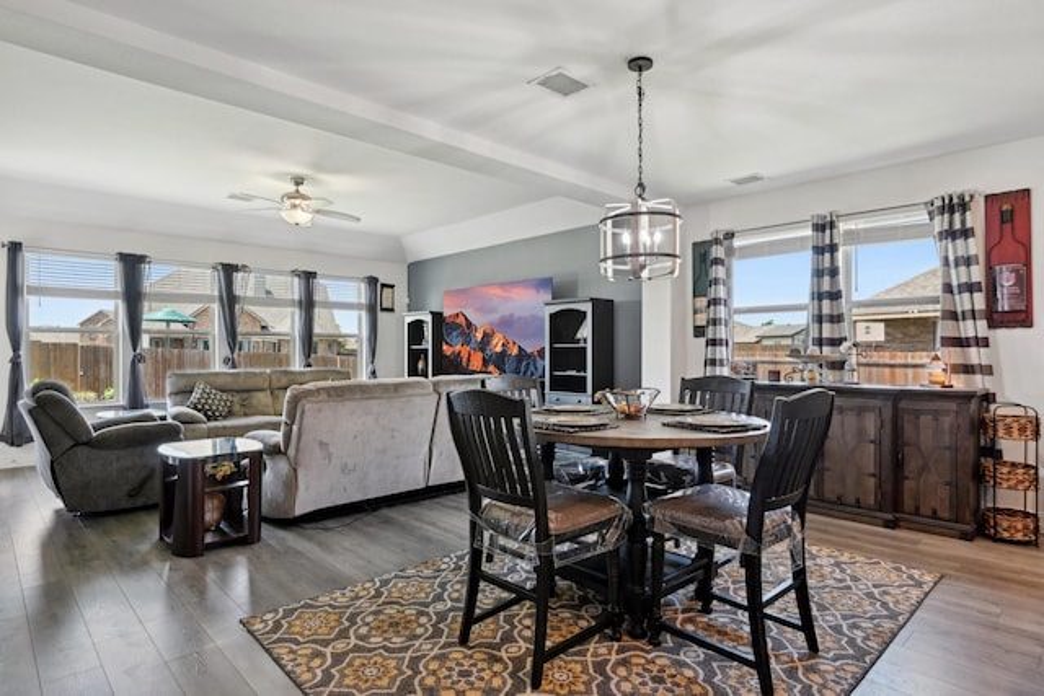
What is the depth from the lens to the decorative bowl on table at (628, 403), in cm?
284.8
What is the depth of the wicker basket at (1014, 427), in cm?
364.6
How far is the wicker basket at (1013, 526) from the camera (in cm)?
360.7
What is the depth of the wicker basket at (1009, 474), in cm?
368.9
